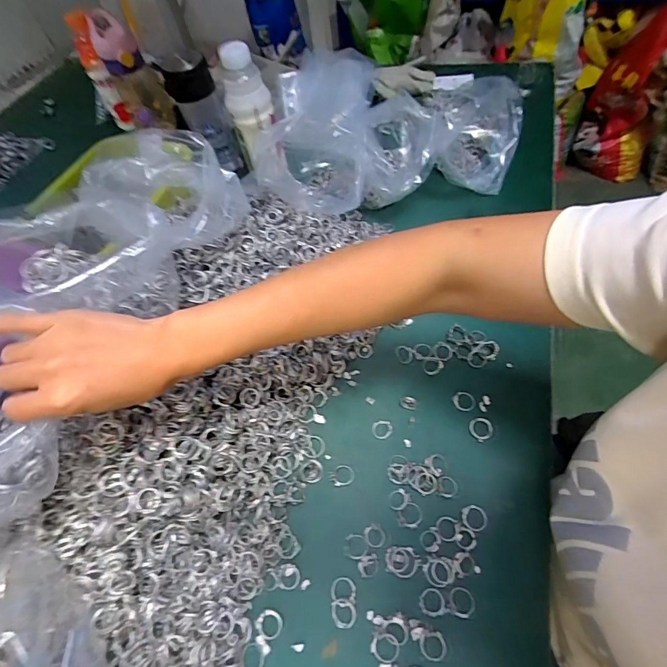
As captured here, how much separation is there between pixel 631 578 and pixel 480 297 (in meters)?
0.18

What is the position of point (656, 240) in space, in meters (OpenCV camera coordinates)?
(0.177, -0.051, 0.210)

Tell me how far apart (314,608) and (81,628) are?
0.20m

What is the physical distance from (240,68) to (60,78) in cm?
87.8

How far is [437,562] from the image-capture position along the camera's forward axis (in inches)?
13.52

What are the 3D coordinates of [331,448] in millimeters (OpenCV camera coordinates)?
(-2, 124, 413)

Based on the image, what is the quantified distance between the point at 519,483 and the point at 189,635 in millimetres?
331

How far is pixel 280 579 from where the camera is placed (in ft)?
1.17

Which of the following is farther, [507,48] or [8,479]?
[507,48]

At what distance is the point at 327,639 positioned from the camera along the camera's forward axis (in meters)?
0.33

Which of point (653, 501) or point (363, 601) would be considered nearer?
point (653, 501)

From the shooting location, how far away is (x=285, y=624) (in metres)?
0.34

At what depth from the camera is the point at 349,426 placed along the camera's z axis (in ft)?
1.39

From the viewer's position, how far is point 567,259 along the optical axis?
0.770 feet

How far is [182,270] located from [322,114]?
501mm

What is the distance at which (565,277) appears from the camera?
236mm

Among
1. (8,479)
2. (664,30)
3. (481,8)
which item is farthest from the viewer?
(481,8)

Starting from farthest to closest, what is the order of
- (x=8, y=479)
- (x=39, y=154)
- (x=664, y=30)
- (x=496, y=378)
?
1. (x=664, y=30)
2. (x=39, y=154)
3. (x=496, y=378)
4. (x=8, y=479)

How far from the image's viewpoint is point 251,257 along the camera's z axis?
1.533 feet

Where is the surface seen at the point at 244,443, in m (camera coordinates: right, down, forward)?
(-0.093, 0.115, 0.403)

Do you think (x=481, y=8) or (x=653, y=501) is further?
(x=481, y=8)

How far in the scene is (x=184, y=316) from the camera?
0.28 metres

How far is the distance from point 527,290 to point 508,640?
0.28 m
